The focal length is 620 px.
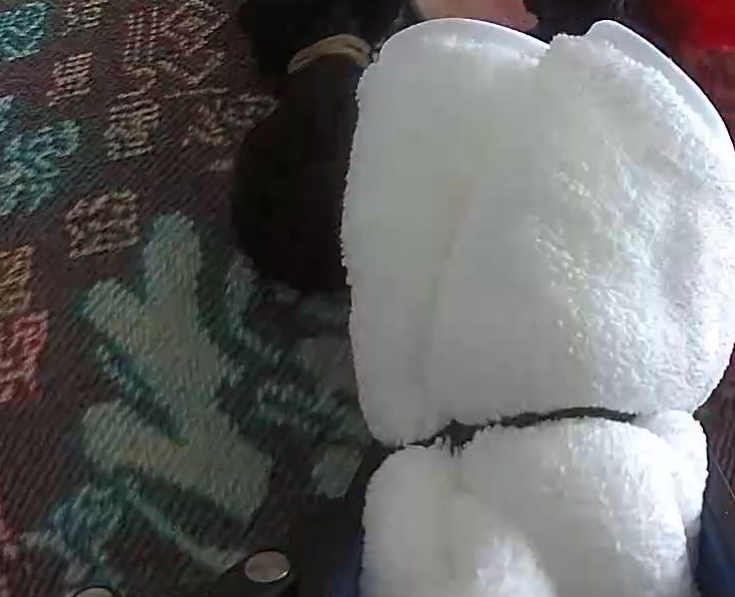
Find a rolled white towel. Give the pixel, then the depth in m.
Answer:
(542, 252), 0.088 m

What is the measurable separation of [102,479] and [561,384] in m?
0.123

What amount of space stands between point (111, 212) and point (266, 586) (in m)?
0.141

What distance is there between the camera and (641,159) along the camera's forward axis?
3.49 inches

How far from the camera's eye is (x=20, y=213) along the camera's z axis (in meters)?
0.182

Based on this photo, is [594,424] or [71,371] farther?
[71,371]

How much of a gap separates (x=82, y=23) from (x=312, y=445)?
198mm

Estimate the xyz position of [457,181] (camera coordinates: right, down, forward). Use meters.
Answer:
(0.014, -0.019, 0.096)

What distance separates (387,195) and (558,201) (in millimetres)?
28

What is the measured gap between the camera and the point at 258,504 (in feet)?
0.486

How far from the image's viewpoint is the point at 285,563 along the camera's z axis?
0.084 metres

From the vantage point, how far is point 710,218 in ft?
0.292

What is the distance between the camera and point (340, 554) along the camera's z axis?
0.286ft

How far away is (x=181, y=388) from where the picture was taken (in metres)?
0.161

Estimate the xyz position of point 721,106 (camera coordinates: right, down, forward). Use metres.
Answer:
(0.105, -0.060, 0.159)

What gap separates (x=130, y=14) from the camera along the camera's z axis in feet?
0.743

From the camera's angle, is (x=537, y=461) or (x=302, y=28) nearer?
(x=537, y=461)

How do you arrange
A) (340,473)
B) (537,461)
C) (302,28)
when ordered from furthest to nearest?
(302,28) → (340,473) → (537,461)
